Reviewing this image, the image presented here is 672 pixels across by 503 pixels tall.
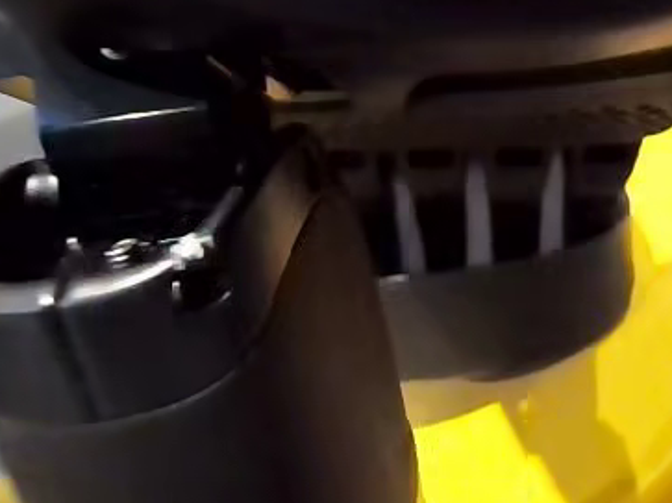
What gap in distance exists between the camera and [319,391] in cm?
7.2

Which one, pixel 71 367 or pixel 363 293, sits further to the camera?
pixel 363 293

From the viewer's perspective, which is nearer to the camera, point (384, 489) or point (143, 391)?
point (143, 391)

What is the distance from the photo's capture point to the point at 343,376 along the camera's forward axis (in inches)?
3.04

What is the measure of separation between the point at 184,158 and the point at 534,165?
57mm

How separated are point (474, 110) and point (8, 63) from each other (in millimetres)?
60

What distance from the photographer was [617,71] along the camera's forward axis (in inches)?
2.49

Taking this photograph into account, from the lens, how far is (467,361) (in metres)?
0.116

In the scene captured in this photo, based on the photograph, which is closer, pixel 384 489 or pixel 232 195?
pixel 232 195

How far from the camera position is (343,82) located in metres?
0.066

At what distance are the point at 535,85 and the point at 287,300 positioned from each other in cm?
4.0

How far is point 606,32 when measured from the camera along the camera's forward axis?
0.176ft

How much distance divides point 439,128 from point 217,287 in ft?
0.125

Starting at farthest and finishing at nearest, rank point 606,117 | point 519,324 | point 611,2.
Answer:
point 519,324, point 606,117, point 611,2

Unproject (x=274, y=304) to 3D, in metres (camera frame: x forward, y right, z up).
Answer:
(0.065, -0.007, -0.006)

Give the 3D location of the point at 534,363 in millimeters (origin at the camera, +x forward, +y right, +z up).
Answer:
(113, 41, -23)

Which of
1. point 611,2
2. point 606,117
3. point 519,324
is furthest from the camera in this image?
point 519,324

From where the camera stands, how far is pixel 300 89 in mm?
69

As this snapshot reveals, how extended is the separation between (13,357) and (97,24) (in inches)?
1.39

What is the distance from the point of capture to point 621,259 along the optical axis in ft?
0.363

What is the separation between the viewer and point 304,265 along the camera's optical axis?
0.070m

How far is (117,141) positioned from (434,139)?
4.1cm

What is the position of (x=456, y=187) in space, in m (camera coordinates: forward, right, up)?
(0.095, 0.021, 0.011)
